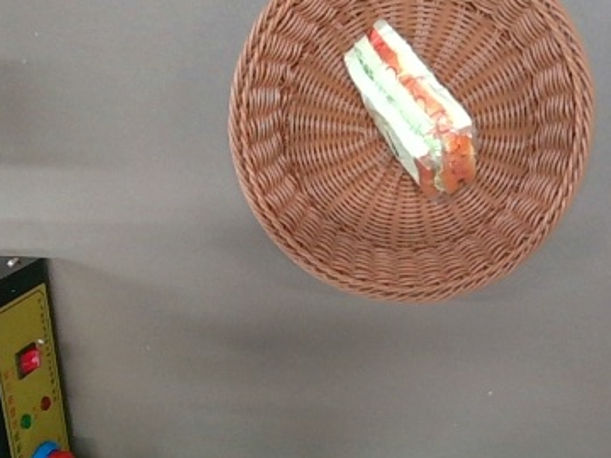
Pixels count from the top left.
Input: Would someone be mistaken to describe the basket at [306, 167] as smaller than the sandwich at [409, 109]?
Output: Yes.
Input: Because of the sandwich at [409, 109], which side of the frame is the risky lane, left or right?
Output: Right.
